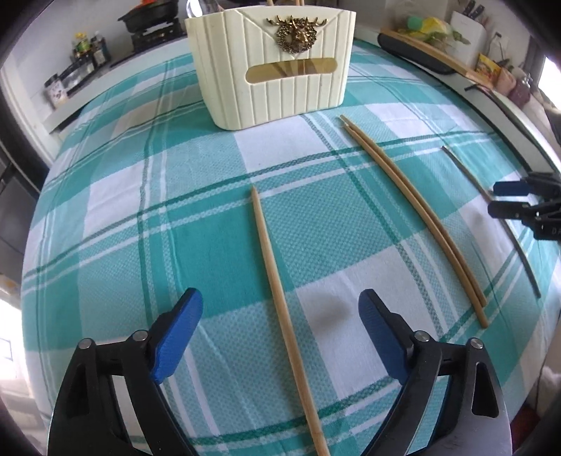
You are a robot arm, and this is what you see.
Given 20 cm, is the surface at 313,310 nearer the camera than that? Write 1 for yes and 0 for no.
1
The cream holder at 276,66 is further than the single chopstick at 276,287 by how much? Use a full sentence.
Along the optical axis, the cream holder at 276,66 is offset behind the single chopstick at 276,287 by 2.9 cm.
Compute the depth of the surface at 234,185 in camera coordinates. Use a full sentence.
The camera depth at the surface at 234,185 is 16.5 cm.
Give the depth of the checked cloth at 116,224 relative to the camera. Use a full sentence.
From the viewpoint of this photo, the checked cloth at 116,224 is 15.2 cm away.
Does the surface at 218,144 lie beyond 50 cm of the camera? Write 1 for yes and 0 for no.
0
